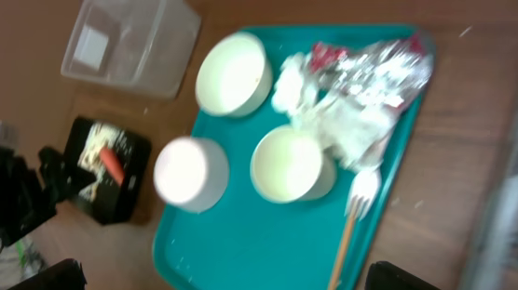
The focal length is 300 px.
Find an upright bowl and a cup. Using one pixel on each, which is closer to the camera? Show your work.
Upright bowl: at (232, 75), depth ≈ 46.3 cm
Cup: at (288, 166), depth ≈ 31.6 cm
Compare the depths: 31.6 < 46.3
Closer: cup
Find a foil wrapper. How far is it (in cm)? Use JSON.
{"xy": [376, 60], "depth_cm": 30.9}
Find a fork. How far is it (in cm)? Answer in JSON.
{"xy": [346, 243], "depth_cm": 32.9}
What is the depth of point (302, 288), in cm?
35.0
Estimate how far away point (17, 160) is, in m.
0.33
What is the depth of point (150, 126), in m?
0.59
